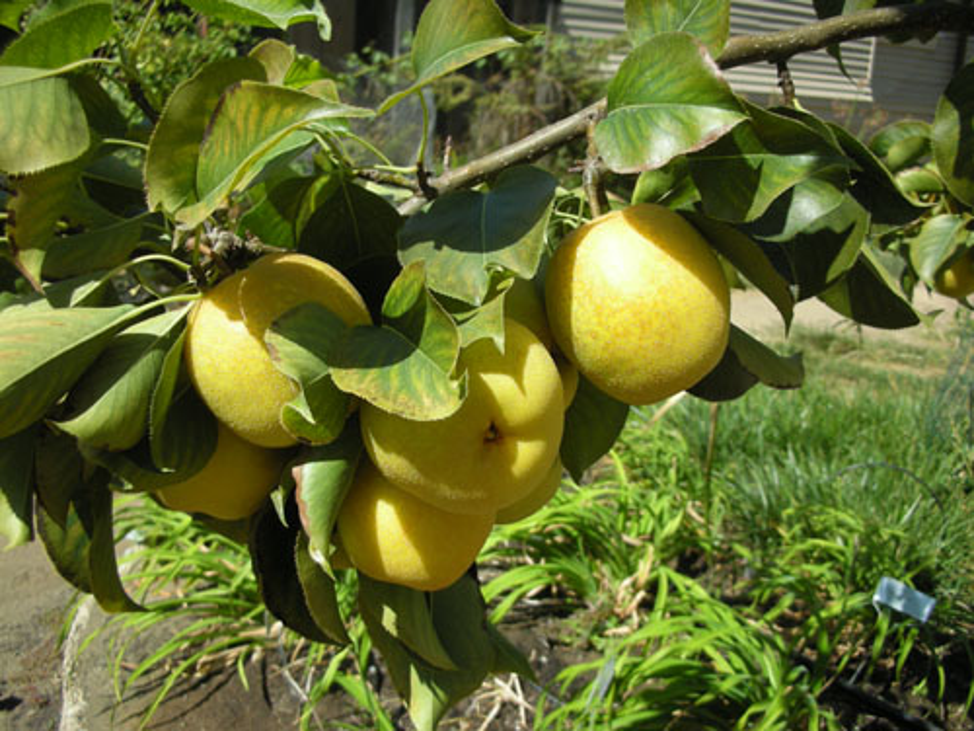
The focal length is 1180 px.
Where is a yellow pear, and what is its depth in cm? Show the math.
Position in the image: (478, 431)
Endpoints: (398, 486), (558, 375)
Apparent size = √((558 − 398)² + (486 − 375)²) = 195 px
Actual size ≈ 7.0 cm
Depth = focal length × actual size / apparent size = 1180 × 7.0 / 195 = 42.4 cm
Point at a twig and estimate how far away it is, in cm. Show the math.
Position in the image: (593, 174)
Endpoints: (591, 119), (597, 217)
Apparent size = √((597 − 591)² + (217 − 119)²) = 98 px
Actual size ≈ 4.0 cm
Depth = focal length × actual size / apparent size = 1180 × 4.0 / 98 = 48.2 cm
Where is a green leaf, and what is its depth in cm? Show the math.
Position in the image: (254, 137)
Endpoints: (178, 213), (312, 94)
Apparent size = √((312 − 178)² + (213 − 94)²) = 179 px
Actual size ≈ 6.2 cm
Depth = focal length × actual size / apparent size = 1180 × 6.2 / 179 = 40.9 cm
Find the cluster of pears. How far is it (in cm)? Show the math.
Position in the image: (509, 404)
Endpoints: (158, 494), (727, 307)
Apparent size = √((727 − 158)² + (494 − 307)²) = 599 px
Actual size ≈ 22.5 cm
Depth = focal length × actual size / apparent size = 1180 × 22.5 / 599 = 44.3 cm
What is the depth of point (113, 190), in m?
0.558
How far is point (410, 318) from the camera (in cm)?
42.7
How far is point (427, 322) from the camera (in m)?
0.414
